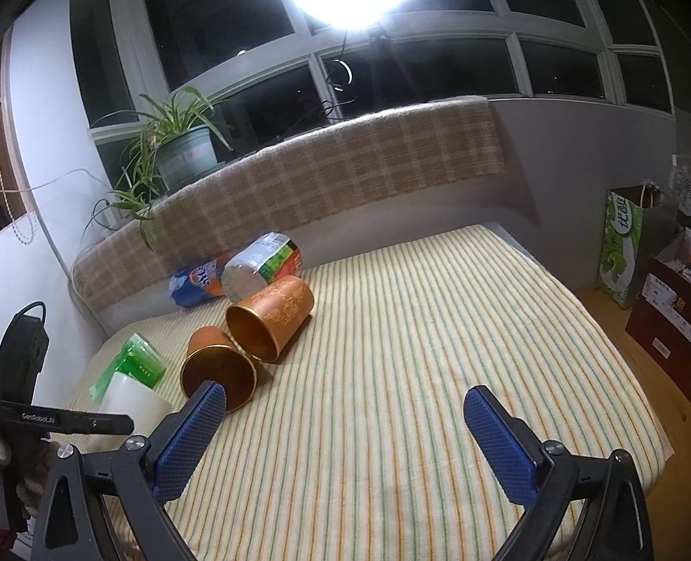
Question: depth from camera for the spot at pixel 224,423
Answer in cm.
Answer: approximately 24 centimeters

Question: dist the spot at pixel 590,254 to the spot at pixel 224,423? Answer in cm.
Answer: approximately 75 centimeters

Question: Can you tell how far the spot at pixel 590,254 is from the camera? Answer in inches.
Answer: approximately 19 inches

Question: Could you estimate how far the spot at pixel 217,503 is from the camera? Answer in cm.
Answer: approximately 16 centimeters

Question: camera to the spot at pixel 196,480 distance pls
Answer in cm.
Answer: approximately 18 centimeters

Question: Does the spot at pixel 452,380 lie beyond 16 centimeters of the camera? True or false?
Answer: true

